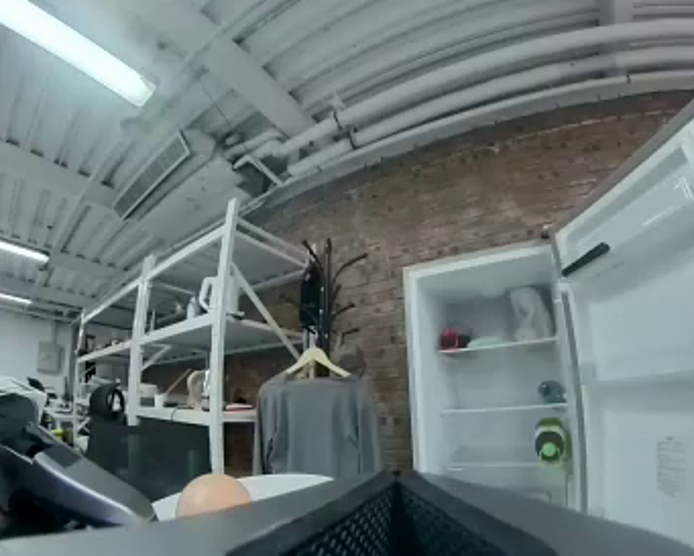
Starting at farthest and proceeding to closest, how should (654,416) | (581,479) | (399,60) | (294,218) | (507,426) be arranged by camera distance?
(294,218) → (399,60) → (507,426) → (581,479) → (654,416)

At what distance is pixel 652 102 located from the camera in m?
1.083

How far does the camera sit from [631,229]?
413mm

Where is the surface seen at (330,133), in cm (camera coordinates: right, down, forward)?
(-10.6, -81.1, 171.1)

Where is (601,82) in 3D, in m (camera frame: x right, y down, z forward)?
(1.221, -1.067, 1.149)

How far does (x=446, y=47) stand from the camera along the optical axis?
154.0cm

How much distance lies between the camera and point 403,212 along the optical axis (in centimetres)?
172.7

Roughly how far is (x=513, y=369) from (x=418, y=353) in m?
0.495

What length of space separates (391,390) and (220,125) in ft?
6.954

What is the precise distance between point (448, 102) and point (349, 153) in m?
0.645

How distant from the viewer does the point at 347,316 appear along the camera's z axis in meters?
1.733

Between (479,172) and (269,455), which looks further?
(479,172)

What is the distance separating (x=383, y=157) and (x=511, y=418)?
1.682 metres

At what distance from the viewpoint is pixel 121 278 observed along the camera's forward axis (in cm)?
372.6

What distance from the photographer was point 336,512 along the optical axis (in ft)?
0.228

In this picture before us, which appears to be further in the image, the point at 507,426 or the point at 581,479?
the point at 507,426

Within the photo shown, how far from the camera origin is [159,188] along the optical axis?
2311mm

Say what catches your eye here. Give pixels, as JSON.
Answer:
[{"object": "egg", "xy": [216, 493]}, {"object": "plate", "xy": [285, 481]}]
